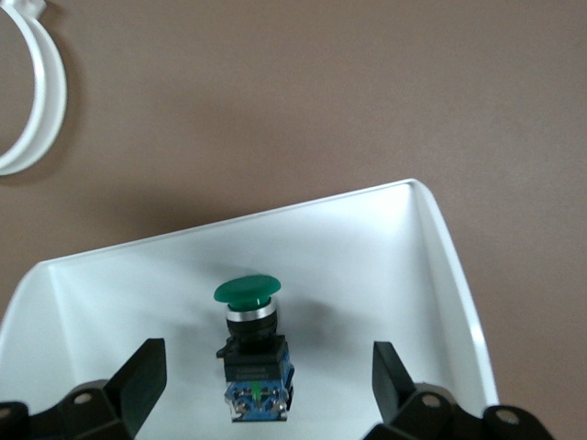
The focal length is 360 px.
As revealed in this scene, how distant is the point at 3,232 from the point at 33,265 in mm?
44

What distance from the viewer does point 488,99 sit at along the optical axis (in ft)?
0.877

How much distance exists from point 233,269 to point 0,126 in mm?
280

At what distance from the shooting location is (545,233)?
0.269 m

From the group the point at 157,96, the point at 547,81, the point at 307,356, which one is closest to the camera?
the point at 307,356

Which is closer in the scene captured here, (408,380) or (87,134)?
(408,380)

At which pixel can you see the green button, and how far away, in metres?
(249, 344), 0.203 metres

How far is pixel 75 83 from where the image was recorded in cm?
31.4

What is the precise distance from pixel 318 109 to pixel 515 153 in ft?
0.506

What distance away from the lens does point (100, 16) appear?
1.006 feet

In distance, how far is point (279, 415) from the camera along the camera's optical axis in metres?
0.200

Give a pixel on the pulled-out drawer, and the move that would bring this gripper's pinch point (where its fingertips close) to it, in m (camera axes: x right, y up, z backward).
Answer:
(404, 267), offset (0.078, 0.031, -0.055)

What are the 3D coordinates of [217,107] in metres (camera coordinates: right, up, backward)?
(-0.066, 0.096, -0.297)

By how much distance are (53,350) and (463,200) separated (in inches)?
12.31

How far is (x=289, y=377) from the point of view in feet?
0.692

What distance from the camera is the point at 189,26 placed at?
0.296m

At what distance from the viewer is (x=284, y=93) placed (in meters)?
0.289

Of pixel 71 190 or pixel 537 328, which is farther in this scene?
pixel 71 190

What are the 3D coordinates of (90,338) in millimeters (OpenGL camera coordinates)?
(-144, -82, -246)
